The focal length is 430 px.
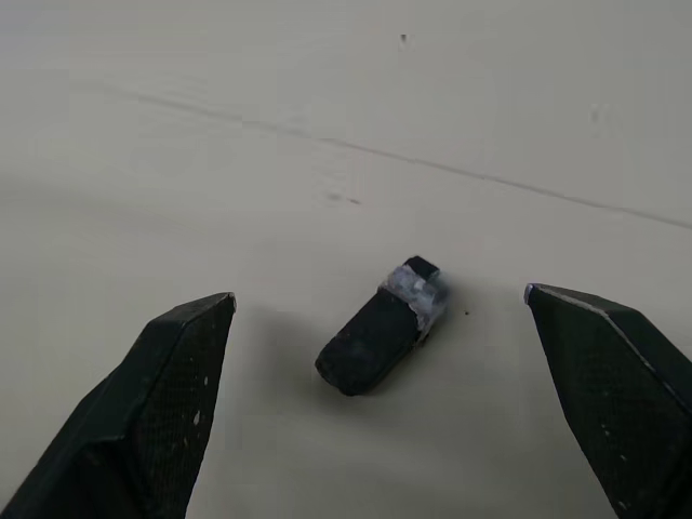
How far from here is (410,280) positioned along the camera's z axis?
11.6 cm

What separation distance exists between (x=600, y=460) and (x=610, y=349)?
0.78 inches

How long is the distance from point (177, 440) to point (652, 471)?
0.238 ft

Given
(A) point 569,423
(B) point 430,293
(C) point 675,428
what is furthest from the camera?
(B) point 430,293

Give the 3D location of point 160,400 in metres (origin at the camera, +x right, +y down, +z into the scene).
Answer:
(-0.027, 0.021, 0.063)

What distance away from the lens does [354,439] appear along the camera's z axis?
10.5 cm

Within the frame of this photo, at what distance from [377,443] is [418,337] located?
0.093 feet

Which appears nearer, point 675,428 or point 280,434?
point 675,428

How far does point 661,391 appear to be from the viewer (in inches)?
2.37

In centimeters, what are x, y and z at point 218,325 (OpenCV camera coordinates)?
(-2.6, 1.4, 9.1)

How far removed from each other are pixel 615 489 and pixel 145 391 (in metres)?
0.076

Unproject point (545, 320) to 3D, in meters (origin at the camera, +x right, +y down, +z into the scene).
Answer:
(0.045, 0.013, 0.092)

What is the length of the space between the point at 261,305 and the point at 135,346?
0.058 metres

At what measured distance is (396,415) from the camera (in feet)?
0.355

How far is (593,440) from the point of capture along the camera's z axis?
0.246 ft

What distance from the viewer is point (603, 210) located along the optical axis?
0.138 m

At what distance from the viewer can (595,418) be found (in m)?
0.074

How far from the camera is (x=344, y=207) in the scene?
14.4cm

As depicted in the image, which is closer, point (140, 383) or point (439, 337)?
point (140, 383)

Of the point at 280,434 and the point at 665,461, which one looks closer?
the point at 665,461

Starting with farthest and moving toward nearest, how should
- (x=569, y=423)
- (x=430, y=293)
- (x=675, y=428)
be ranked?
(x=430, y=293) → (x=569, y=423) → (x=675, y=428)

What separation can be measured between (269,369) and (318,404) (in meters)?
0.016

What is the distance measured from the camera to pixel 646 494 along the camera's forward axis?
0.063m
